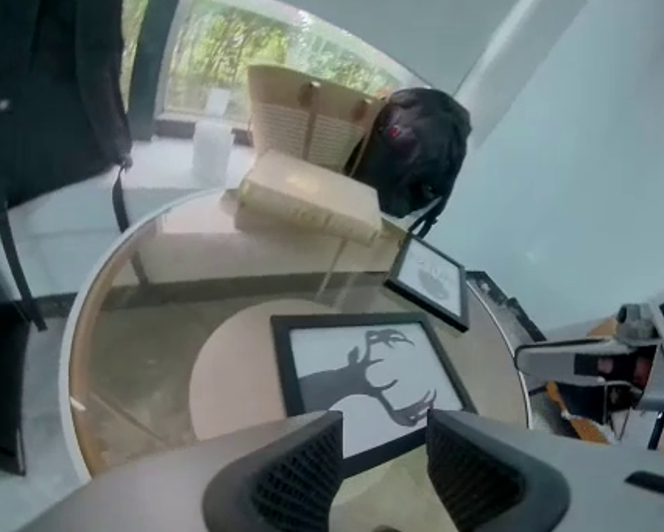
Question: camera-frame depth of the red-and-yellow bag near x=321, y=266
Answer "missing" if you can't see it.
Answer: missing

